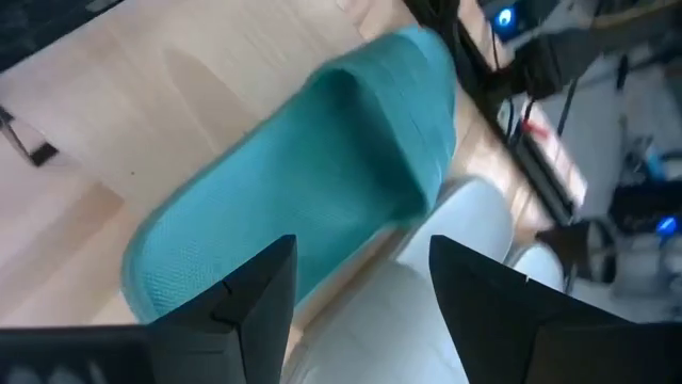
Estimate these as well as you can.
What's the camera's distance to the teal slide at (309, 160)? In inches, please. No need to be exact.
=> 8
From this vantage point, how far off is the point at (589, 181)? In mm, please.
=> 3094
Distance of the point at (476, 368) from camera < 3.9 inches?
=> yes
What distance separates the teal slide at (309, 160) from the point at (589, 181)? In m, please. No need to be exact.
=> 3.68
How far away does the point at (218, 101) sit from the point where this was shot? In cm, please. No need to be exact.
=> 20
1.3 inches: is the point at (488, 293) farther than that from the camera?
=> yes
